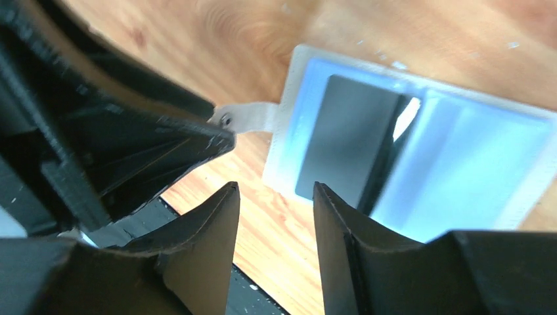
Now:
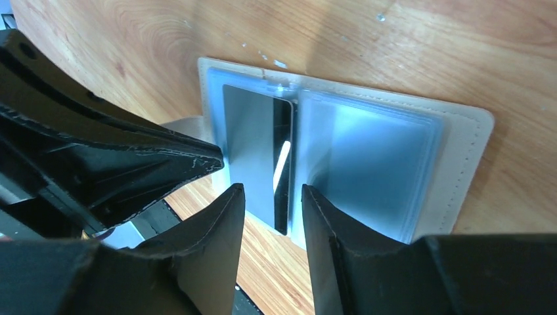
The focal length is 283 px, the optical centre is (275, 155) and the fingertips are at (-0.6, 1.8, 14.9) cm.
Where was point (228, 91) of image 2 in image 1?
[335, 82]
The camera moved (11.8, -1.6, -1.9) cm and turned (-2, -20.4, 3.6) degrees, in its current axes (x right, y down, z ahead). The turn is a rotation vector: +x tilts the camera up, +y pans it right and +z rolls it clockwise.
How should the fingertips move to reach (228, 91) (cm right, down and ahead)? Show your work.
In image 1: (335, 82)
Lens distortion: small
Corrected for the turn = (335, 82) rotated by (2, 20.4, -3.6) degrees = (449, 51)
Disparity in x = 449 − 228 = 221 px
Pixels from centre = 449 − 275 = 174 px
Depth = (focal length × move right − pixels from centre × move ahead) / disparity = (283 × 11.8 − 174 × (-1.9)) / 221 = (3339.4 − (-330.6)) / 221 = 3670 / 221 = 16.6 cm
Right of the camera = (x − centre x) × depth / focal length = (228 − 275) × 16.6 / 283 = -2.8 cm
Down from the camera = (y − centre y) × depth / focal length = (91 − 155) × 16.6 / 283 = -3.8 cm
Offset = (right, down, depth) − fingertips = (-2.8, -3.8, 16.6) − (-0.6, 1.8, 14.9) = (-2.2, -5.6, 1.7) cm
Between the fingers? no
